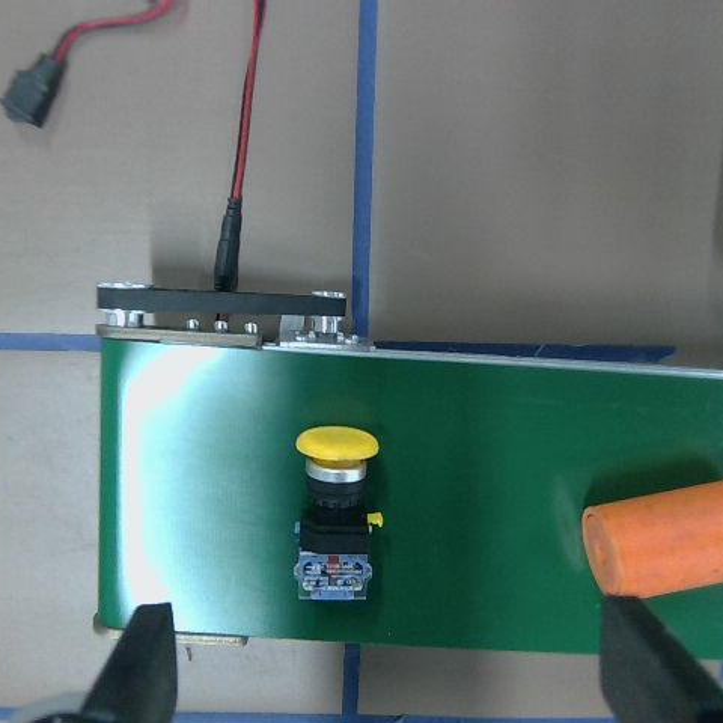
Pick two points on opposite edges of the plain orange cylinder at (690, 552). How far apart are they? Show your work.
Real size ≈ 4.5 cm
Edges: (678, 490), (697, 586)
Apparent size = √((697 - 678)² + (586 - 490)²) = 98 px
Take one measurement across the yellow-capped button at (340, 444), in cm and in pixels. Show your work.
Real size ≈ 4.0 cm
Edges: (295, 444), (377, 444)
Apparent size = 377 - 295 = 82 px
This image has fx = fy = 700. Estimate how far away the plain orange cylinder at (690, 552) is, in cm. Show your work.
Depth = focal length · real size / apparent size = 700 · 4.5 / 98 = 32.1 cm
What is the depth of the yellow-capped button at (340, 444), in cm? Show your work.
Depth = focal length · real size / apparent size = 700 · 4.0 / 82 = 34.1 cm
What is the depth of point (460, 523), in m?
0.349
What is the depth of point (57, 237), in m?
0.400
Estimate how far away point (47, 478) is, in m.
0.421
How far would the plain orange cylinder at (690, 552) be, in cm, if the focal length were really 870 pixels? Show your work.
Depth = focal length · real size / apparent size = 870 · 4.5 / 98 = 39.9 cm
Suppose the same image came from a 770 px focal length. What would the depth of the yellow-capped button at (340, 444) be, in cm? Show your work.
Depth = focal length · real size / apparent size = 770 · 4.0 / 82 = 37.6 cm
